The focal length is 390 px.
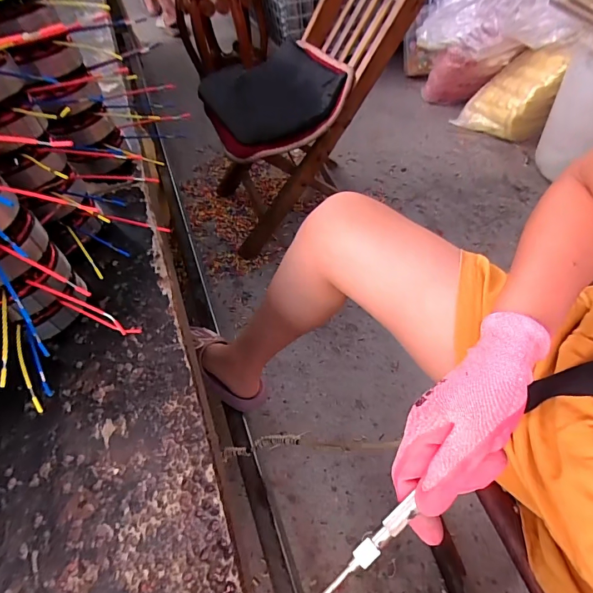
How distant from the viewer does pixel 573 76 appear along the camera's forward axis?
1.009m

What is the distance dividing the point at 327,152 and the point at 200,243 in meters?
0.485

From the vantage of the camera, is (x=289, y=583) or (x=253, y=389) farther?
(x=253, y=389)

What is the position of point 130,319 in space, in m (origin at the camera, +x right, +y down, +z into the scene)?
(-0.168, 0.024, 0.418)

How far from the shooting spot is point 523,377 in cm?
24.1

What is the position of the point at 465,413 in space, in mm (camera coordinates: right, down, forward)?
(106, 73, 237)

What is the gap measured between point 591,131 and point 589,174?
102.5cm

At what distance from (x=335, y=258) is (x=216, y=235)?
848 millimetres

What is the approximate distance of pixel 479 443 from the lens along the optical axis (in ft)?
0.752

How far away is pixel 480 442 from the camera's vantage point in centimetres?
22.9

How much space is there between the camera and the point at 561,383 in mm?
321

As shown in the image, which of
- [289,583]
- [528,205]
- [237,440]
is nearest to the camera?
[289,583]

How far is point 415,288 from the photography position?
43.1cm

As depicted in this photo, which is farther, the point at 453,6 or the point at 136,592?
the point at 453,6

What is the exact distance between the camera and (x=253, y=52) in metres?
1.709

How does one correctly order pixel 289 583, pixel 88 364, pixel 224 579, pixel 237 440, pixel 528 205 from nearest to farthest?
1. pixel 224 579
2. pixel 88 364
3. pixel 289 583
4. pixel 237 440
5. pixel 528 205

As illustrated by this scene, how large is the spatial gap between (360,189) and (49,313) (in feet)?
3.524

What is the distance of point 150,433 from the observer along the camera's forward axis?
343 mm

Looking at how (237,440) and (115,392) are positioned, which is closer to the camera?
(115,392)

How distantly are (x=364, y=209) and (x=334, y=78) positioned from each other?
2.030 ft

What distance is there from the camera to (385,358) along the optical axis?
0.950m

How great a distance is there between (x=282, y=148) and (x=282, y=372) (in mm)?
524

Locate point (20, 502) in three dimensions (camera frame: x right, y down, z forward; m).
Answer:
(-0.214, 0.162, 0.325)
